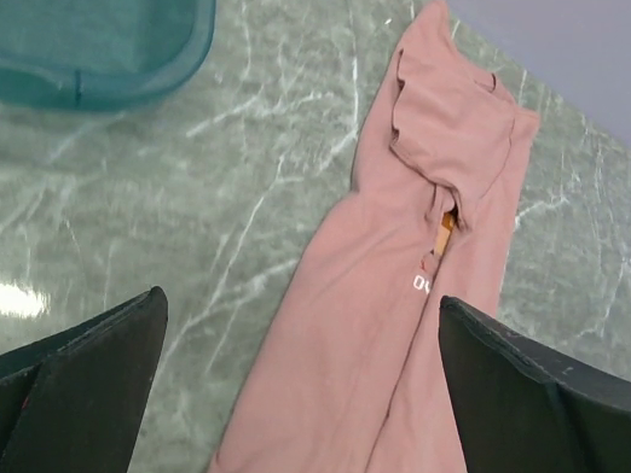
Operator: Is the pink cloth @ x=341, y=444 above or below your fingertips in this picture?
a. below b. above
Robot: a
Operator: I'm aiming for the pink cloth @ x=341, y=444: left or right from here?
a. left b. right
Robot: b
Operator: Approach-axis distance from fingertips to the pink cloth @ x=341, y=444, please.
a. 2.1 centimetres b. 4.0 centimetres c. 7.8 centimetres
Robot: b
